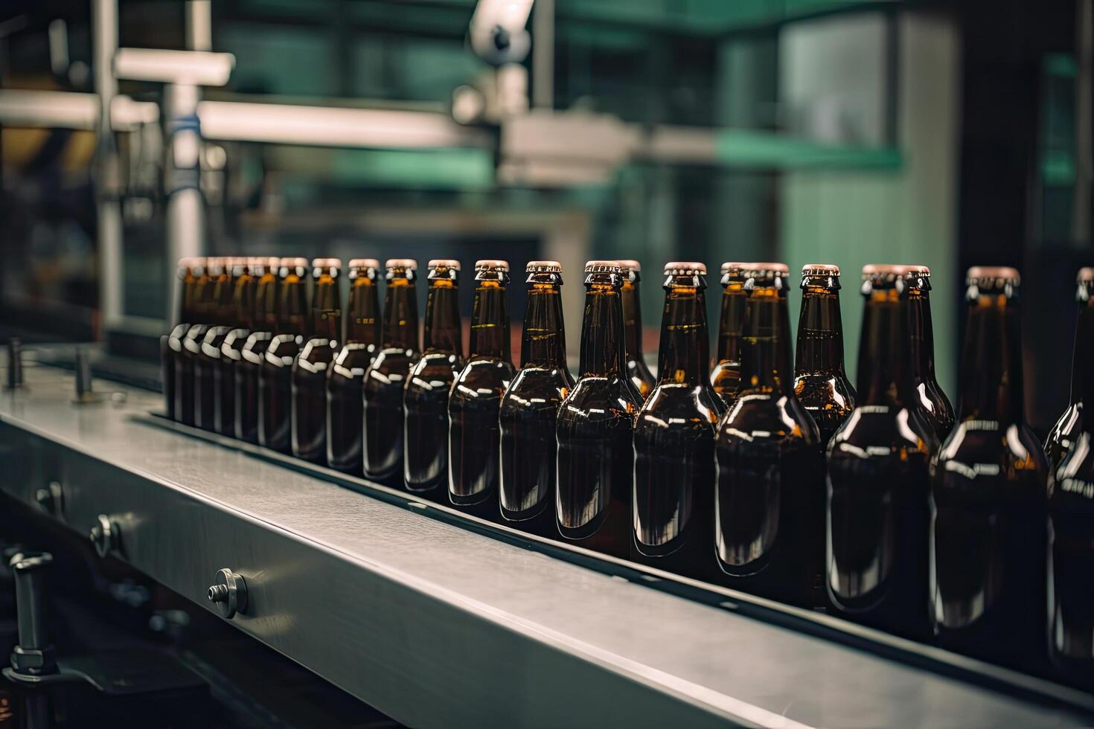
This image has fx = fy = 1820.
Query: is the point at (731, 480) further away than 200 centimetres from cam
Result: no
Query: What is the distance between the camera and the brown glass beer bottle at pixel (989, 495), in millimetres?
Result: From where the picture was taken, the brown glass beer bottle at pixel (989, 495) is about 1060 millimetres away.
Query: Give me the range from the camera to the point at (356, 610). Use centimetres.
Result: The camera sees the point at (356, 610) at a depth of 127 centimetres.
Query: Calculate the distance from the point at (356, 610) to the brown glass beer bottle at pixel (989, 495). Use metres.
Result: The segment joining the point at (356, 610) and the brown glass beer bottle at pixel (989, 495) has a length of 0.45 metres.
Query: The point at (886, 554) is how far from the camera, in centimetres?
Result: Along the camera's viewing axis, the point at (886, 554) is 111 centimetres out.
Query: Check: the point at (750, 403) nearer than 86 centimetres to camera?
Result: no
